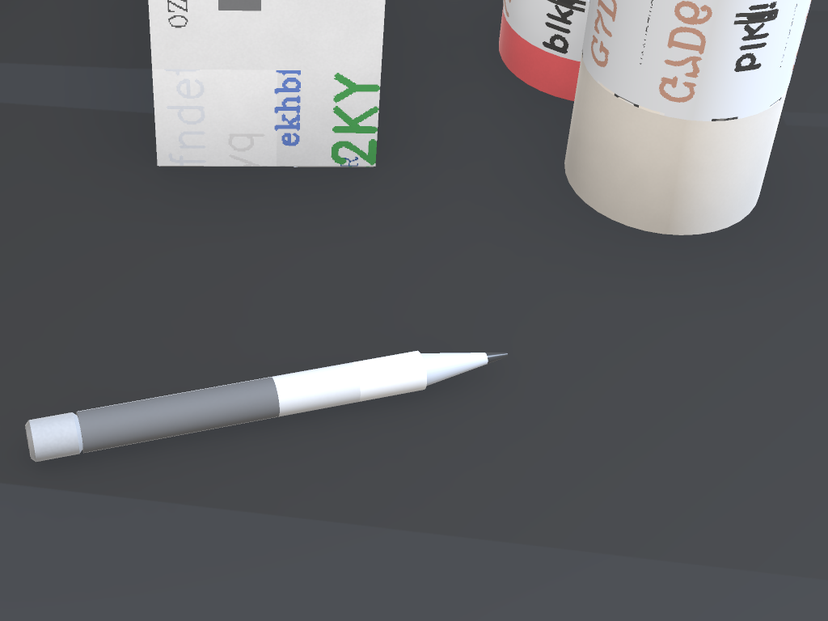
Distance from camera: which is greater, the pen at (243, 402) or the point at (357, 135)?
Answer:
The point at (357, 135) is further.
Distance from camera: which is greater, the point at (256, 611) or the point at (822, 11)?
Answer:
The point at (822, 11) is further.
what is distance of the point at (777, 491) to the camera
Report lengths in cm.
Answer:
Roughly 37.4 cm from the viewpoint.
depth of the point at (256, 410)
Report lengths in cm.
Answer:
Roughly 37.4 cm.
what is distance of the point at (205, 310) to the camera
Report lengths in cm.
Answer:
Around 41.0 cm.
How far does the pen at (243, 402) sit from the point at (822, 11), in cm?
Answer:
It comes to 29.2 cm.
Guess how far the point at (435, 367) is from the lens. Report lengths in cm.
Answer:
Close to 38.8 cm.
